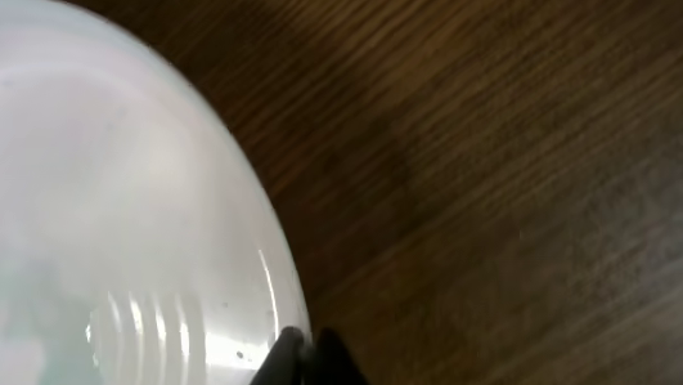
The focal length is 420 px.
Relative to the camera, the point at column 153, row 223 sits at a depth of 117mm.
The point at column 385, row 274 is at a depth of 117mm.
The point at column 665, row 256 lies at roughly 112mm from the camera.
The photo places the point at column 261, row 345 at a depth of 114mm.
